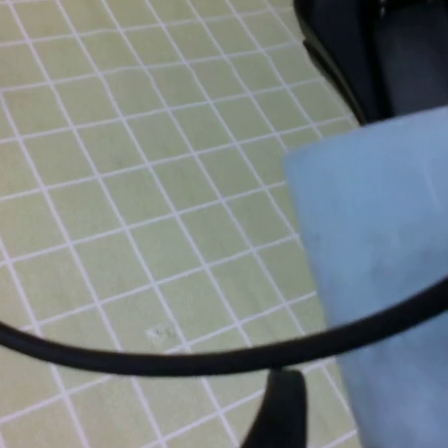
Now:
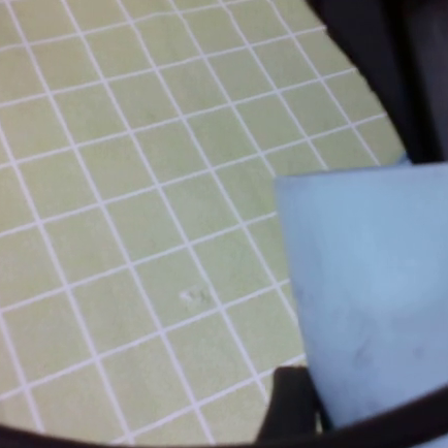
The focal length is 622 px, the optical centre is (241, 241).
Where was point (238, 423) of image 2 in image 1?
out of view
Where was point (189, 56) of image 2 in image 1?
[154, 107]
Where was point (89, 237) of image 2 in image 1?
[58, 276]
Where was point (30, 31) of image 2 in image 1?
[1, 78]
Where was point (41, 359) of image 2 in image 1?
[10, 395]
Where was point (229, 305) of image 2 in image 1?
[194, 342]
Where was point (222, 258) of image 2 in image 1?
[186, 298]
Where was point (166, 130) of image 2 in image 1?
[133, 176]
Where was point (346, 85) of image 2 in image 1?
[299, 140]
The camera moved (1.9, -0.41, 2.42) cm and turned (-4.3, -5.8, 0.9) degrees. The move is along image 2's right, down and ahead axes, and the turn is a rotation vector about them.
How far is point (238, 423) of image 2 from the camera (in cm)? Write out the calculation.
Same point in image 1: out of view, so can't triangulate
Depth: about 35.5 cm
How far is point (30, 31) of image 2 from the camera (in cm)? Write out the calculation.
Same point in image 1: (1, 78)
Lens distortion: small
Corrected for the turn = (1, 78) rotated by (4.3, 5.8, -0.9) degrees = (64, 37)
Shift in x = 64 - 30 = 34 px
Pixels from centre = 64 - 241 = -177 px
Depth = (focal length * move right - pixels from centre * move ahead) / shift = (622 * 1.9 - (-177) * 2.42) / 34 = (1181.8 - (-428.34)) / 34 = 1610.14 / 34 = 47.4 cm
